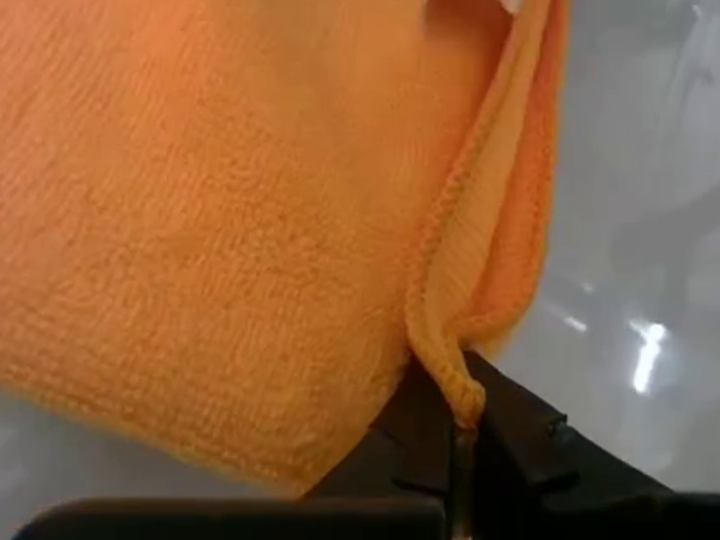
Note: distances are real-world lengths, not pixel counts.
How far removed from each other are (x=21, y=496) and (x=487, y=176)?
0.107m

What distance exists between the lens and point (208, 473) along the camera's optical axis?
103mm

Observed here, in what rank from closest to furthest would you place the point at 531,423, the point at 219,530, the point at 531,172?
1. the point at 219,530
2. the point at 531,423
3. the point at 531,172

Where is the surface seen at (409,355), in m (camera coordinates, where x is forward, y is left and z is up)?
(0.113, -0.010, -0.017)

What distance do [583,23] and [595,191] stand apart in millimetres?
53

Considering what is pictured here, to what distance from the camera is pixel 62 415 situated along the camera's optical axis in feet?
0.309

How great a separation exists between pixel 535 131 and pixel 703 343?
0.089 meters

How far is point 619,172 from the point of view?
16.2 cm

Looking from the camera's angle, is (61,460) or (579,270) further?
(579,270)

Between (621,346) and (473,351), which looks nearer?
(473,351)

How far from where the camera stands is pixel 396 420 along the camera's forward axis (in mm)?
74

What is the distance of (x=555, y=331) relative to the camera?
141 mm

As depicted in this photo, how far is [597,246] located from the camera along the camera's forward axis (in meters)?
0.153

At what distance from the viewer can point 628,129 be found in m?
0.167

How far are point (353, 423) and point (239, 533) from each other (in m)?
0.073

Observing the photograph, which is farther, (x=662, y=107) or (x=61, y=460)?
(x=662, y=107)

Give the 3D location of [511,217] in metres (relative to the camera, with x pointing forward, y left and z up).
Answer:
(0.128, -0.035, 0.012)

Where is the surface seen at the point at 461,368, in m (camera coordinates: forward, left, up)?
(0.093, -0.017, -0.017)

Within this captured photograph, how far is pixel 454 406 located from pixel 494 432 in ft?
0.038

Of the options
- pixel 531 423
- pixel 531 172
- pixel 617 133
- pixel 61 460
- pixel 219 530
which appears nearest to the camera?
pixel 219 530

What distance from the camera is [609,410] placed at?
5.69 inches

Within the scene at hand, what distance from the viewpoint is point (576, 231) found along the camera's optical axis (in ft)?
0.493
